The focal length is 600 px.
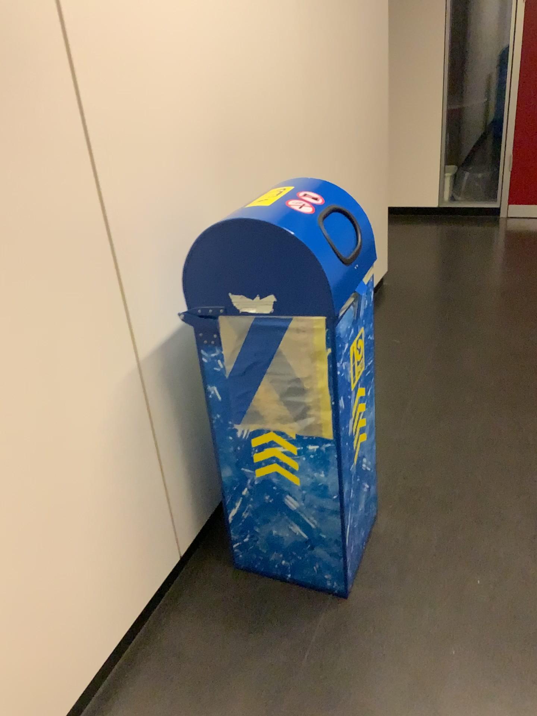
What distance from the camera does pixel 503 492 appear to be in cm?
200

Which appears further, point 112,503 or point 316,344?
point 112,503

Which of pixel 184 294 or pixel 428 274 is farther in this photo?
pixel 428 274

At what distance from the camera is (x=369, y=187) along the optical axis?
322 cm

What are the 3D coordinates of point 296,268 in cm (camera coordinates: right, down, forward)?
(6, -17, 128)

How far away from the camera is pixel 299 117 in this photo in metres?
2.26

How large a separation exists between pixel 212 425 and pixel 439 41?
3961 millimetres

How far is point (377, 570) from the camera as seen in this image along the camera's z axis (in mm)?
1771

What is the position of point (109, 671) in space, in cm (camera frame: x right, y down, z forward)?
(-41, 83, 154)

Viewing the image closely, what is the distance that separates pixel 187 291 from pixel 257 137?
81 cm

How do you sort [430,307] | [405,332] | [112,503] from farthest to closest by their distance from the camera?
[430,307], [405,332], [112,503]

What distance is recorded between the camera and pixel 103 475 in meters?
1.43

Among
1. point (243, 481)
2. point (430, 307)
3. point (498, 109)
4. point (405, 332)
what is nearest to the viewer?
point (243, 481)

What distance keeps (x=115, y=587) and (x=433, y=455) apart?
1.25m

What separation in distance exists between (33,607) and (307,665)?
0.70 metres

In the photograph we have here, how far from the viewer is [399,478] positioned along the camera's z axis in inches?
83.7

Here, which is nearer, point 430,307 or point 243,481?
point 243,481

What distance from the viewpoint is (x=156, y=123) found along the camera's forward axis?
1452 millimetres

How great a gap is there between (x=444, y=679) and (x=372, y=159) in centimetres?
258

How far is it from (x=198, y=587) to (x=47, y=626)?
55cm

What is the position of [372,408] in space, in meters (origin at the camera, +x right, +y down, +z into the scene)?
(0.33, 0.19, 1.91)

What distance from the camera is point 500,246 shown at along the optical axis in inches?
166

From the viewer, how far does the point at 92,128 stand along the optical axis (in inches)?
49.3
